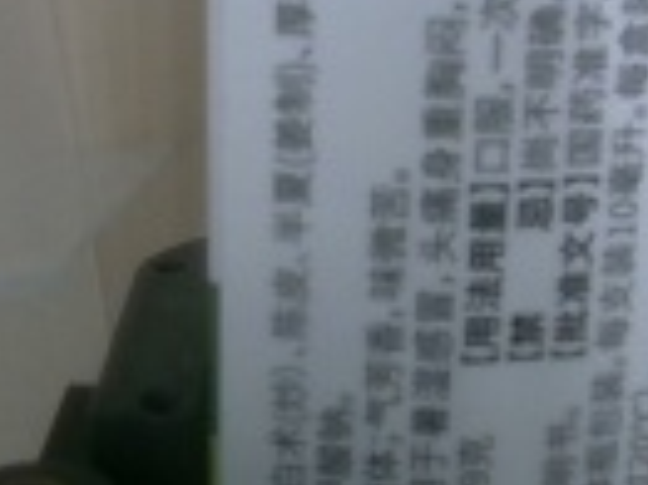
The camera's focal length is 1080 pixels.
How much distance separates the camera from the white-and-green box @ (477, 155)? (in inches)

About 2.5 inches from the camera.

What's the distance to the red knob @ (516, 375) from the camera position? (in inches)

This image doesn't seem to have a red knob in it.

what is distance of pixel (492, 131) to the camera
(in inches)

2.5 inches.

